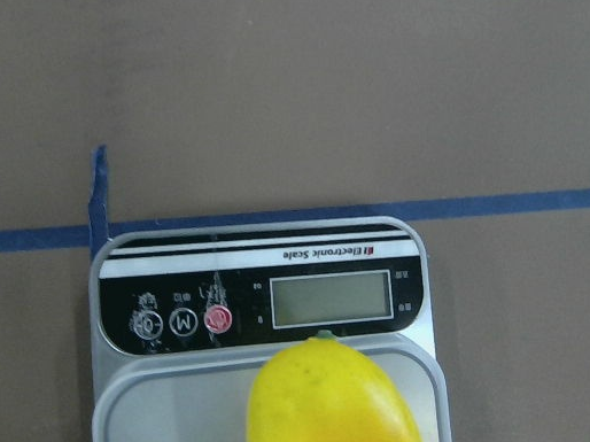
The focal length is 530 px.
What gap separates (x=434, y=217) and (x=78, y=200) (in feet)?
0.56

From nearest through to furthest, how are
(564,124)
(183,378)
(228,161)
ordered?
1. (183,378)
2. (228,161)
3. (564,124)

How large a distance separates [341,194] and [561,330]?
0.437 ft

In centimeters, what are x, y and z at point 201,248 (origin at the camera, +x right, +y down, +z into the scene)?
(-4.1, 1.2, 23.1)

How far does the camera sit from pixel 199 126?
0.25 metres

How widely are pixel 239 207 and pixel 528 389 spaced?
171 millimetres

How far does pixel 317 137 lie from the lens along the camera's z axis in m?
0.26

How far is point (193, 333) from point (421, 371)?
0.10 m

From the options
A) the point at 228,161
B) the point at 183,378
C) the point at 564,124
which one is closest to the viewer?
the point at 183,378

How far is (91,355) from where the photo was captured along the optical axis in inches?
9.54

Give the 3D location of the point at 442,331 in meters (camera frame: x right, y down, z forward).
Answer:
(0.073, 0.054, 0.266)

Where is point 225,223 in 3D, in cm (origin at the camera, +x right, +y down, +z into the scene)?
(-3.3, 0.1, 25.3)

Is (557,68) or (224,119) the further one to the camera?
(557,68)

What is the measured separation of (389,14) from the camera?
0.27 metres

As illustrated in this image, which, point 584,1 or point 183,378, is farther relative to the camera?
point 584,1

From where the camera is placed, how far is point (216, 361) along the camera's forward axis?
21.7cm

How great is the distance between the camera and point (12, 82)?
24.2cm

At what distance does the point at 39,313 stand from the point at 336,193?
148 mm

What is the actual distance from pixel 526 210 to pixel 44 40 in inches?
9.86

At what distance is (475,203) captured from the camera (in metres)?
0.27

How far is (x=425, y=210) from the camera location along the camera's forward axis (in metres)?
0.27

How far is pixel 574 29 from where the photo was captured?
0.933ft

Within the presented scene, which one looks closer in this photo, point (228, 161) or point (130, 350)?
point (130, 350)
